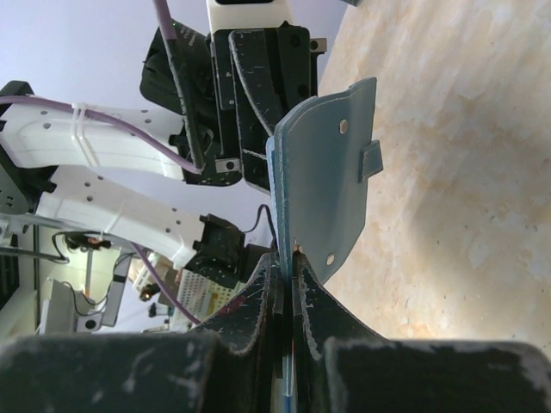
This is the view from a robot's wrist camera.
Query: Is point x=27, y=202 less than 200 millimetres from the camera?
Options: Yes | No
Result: No
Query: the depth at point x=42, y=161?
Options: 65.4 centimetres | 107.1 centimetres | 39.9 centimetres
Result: 39.9 centimetres
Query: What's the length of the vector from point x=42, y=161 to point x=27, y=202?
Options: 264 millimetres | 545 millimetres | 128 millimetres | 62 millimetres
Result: 62 millimetres
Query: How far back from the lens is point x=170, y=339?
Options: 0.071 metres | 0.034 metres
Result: 0.034 metres
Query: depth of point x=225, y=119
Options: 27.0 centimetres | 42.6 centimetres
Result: 27.0 centimetres
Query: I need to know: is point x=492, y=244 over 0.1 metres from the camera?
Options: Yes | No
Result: Yes
